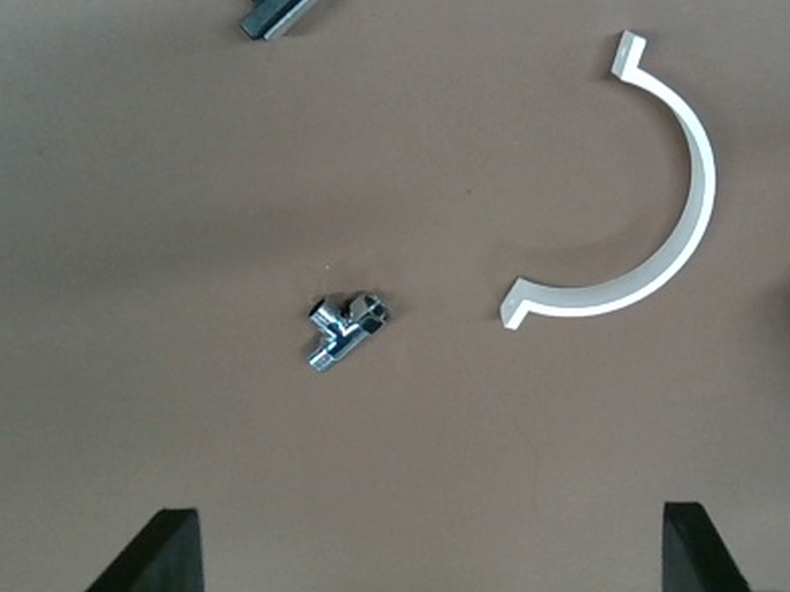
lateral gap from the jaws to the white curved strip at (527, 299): right: 1.4 inches
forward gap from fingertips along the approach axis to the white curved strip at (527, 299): 13.0 inches
